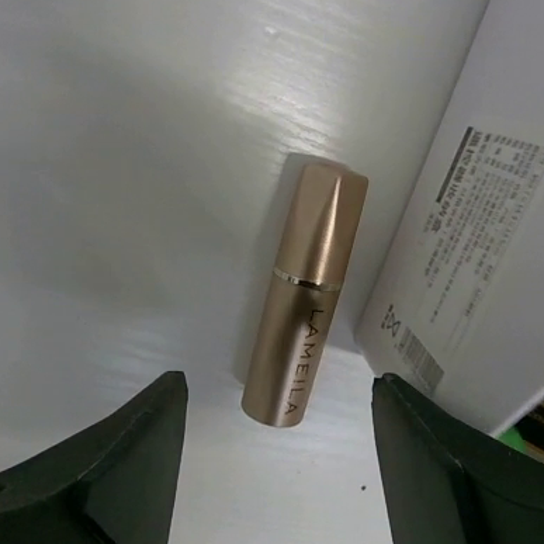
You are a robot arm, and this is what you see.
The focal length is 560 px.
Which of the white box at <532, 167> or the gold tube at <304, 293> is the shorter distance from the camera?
the white box
